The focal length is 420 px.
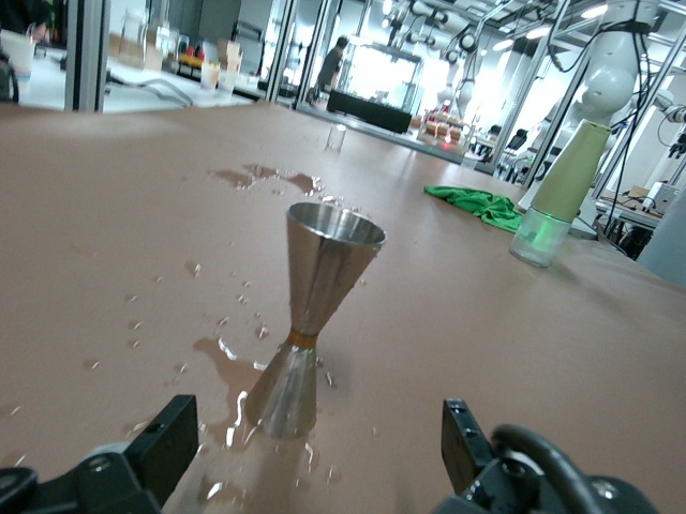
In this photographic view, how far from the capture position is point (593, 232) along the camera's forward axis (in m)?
1.103

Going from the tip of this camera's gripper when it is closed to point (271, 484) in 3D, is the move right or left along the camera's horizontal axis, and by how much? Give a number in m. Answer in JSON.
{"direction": "left", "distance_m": 0.024}

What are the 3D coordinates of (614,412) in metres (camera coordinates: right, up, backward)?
(0.223, -0.126, -0.342)

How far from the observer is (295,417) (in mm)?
223

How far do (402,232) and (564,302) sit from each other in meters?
0.241

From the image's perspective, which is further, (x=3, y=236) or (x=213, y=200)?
(x=213, y=200)

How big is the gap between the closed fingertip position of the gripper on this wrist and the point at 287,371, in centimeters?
5.7

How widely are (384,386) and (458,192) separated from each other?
29.63 inches

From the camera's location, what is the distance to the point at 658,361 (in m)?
0.469

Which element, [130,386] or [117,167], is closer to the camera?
[130,386]

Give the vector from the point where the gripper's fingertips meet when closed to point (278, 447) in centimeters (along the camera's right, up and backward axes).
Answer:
(-2.5, -3.3, -4.8)

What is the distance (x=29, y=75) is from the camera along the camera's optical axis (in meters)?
0.770

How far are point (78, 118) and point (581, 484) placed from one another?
2.496ft

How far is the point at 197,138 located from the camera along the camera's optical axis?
30.67 inches

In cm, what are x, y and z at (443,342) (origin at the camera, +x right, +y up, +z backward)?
(8.5, -7.1, -36.3)

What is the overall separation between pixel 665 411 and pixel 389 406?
0.924ft

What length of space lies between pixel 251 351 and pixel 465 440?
17.7 cm

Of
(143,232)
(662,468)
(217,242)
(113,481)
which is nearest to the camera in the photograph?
(113,481)

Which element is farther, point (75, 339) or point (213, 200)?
point (213, 200)

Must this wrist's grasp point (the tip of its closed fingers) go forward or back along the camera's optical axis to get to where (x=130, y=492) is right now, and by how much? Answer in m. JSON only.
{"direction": "back", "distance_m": 0.076}

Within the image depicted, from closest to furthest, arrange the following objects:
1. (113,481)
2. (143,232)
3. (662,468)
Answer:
1. (113,481)
2. (662,468)
3. (143,232)

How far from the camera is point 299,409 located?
0.731ft

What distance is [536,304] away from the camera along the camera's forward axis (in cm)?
52.0

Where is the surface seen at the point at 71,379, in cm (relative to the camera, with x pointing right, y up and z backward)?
(-14.1, -6.1, -21.1)

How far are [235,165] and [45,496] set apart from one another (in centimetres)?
63.6

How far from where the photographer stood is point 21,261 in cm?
28.5

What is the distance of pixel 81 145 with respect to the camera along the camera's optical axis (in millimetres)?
538
